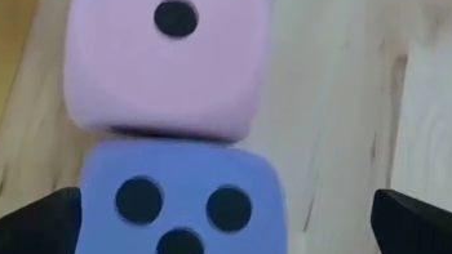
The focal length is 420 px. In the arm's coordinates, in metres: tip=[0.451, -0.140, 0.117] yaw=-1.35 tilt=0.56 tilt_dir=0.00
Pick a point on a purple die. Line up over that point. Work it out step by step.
Purple die: at (178, 248)
Going straight down, the gripper lands at: (203, 205)
Offset right in the picture ≈ -0.009 m
Offset up in the picture ≈ -0.015 m
Picture right, in the arm's axes = (cos(yaw), sin(yaw)) = (cos(-1.35), sin(-1.35)) = (0.219, -0.976)
Picture up, in the arm's axes = (-sin(yaw), cos(yaw)) = (0.976, 0.219)
Move = offset right × picture right + offset up × picture up = -0.009 × (0.219, -0.976) + (-0.015) × (0.976, 0.219) = (-0.017, 0.005) m
Goal = tip + move = (0.451, -0.140) + (-0.017, 0.005) = (0.434, -0.135) m
Length of the move = √((-0.017)² + 0.005²) = 0.018 m
Lined up already (within 0.02 m)? 0.018 < 0.02, so yes
